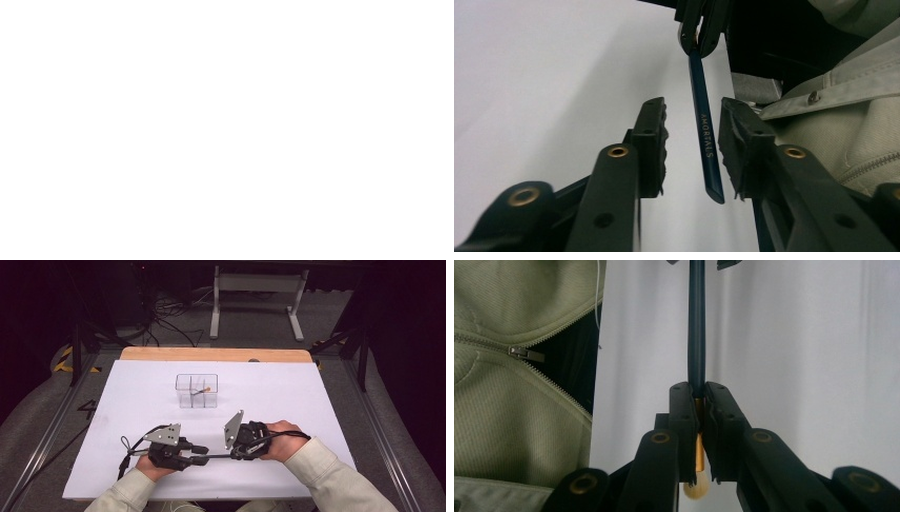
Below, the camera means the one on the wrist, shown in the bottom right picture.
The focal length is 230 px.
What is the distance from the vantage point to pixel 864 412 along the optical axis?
20.8cm

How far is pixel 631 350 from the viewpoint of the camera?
0.20 meters

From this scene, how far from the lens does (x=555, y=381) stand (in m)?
0.22

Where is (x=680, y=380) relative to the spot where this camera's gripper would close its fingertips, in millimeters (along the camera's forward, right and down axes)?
(90, -5, -12)

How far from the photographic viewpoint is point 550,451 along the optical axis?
21.5 centimetres

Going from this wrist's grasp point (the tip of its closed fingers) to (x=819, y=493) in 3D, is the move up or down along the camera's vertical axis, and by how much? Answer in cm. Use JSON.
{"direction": "down", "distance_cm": 1.6}

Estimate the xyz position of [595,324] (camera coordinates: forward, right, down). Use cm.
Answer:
(23.8, -8.4, -6.4)

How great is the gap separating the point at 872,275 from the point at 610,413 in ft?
0.89

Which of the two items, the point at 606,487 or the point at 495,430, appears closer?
the point at 606,487

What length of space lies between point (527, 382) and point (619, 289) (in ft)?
0.37

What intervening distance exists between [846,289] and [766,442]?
8.81 inches

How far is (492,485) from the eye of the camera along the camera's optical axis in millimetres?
177

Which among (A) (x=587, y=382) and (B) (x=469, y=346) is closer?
(B) (x=469, y=346)

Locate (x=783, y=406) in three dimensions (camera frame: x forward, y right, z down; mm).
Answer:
(205, 95, 19)

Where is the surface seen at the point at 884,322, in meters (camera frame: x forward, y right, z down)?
(0.211, 0.193, -0.059)

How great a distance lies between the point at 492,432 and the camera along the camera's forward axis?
0.582 feet

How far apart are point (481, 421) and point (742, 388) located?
21.0 centimetres

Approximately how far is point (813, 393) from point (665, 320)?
149 mm

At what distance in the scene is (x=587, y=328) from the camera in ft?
0.77

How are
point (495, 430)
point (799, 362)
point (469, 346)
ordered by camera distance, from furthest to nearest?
1. point (799, 362)
2. point (495, 430)
3. point (469, 346)

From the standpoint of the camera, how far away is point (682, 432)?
7.3 cm

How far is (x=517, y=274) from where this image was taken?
0.20 m

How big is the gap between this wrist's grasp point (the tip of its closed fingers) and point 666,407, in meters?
0.09

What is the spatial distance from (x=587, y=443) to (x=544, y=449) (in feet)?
0.13

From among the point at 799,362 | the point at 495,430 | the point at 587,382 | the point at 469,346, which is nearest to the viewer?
the point at 469,346

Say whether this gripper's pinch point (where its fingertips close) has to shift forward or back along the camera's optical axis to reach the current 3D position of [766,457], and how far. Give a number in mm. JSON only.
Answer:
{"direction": "back", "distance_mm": 54}

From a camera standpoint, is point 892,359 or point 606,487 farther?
point 892,359
